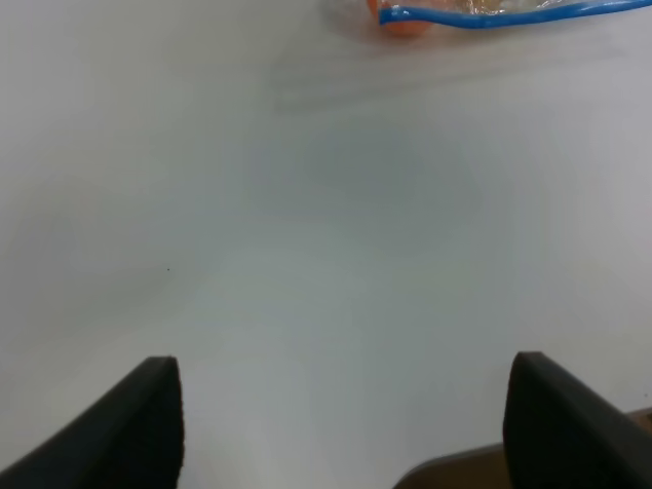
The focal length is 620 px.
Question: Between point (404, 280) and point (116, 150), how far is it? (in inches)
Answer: 9.1 in.

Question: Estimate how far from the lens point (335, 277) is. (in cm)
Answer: 41.1 cm.

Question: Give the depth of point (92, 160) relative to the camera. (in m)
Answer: 0.456 m.

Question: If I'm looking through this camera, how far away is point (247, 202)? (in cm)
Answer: 44.3 cm.

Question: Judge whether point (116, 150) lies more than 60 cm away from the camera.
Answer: No.

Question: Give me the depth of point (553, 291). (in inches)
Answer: 16.1 in.

